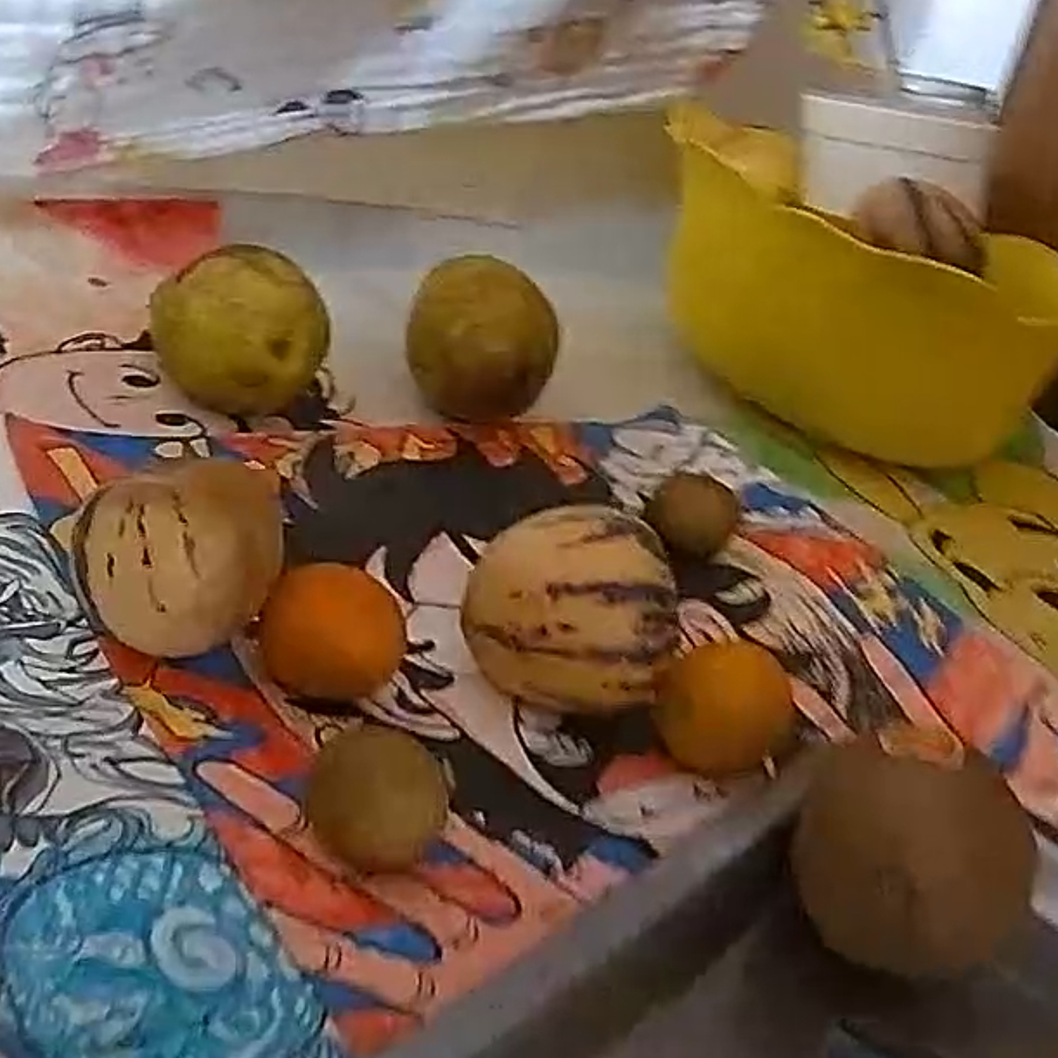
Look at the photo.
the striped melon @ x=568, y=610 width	5.0 cm
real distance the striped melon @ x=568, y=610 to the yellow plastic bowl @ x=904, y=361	25.2 cm
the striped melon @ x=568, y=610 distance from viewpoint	28.8 cm
